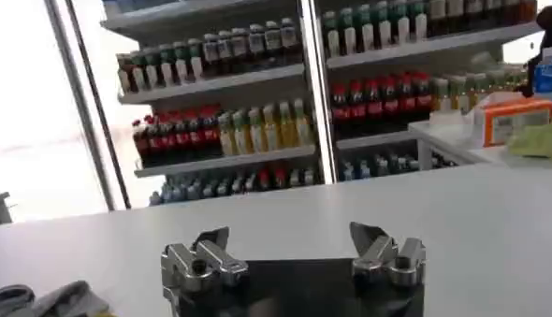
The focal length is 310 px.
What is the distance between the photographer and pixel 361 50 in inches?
53.11

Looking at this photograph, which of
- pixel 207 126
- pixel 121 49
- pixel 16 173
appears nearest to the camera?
pixel 207 126

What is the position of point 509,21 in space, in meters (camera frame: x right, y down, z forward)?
(0.963, -0.566, 1.258)

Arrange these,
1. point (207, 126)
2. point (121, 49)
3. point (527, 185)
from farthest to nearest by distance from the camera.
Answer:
point (121, 49), point (207, 126), point (527, 185)

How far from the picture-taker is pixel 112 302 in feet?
1.245

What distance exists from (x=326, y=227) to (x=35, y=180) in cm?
270.4

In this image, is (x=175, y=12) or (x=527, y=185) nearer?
(x=527, y=185)

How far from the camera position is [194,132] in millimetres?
1465

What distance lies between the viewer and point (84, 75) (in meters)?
2.133

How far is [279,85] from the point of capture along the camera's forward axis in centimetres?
169.3

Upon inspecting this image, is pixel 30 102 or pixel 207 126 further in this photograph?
pixel 30 102

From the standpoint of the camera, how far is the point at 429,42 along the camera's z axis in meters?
1.278

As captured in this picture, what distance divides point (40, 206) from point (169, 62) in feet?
6.099

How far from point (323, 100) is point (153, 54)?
829mm

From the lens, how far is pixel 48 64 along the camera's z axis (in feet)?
7.083

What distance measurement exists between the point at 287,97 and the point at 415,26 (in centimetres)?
70.5

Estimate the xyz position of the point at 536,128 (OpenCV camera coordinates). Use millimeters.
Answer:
(533, -61, 615)

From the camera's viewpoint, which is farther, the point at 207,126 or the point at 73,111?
the point at 73,111

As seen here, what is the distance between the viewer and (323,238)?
44.2 centimetres

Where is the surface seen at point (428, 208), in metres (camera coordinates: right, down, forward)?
(0.242, 0.079, 0.483)

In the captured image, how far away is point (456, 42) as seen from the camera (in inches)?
50.30

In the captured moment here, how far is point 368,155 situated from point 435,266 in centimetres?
124.0

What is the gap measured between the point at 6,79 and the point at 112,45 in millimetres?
855
